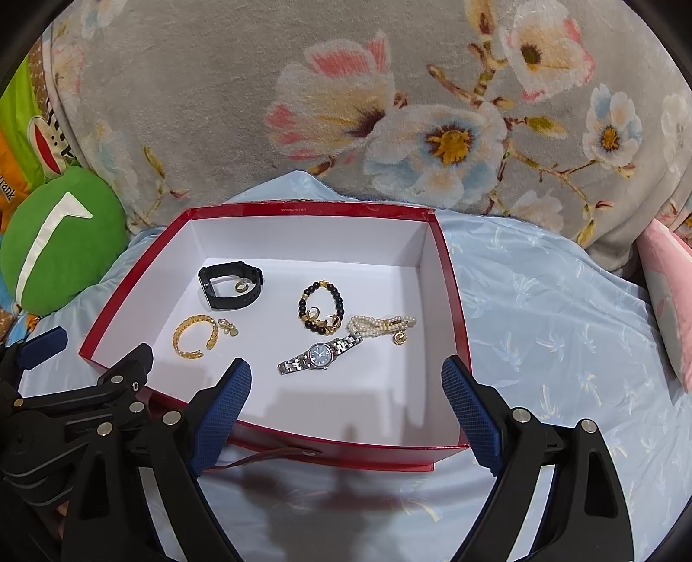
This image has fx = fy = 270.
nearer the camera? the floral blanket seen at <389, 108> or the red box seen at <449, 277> red box
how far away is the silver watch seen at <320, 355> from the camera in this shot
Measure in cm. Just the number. 25.3
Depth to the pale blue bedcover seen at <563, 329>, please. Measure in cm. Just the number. 28.1
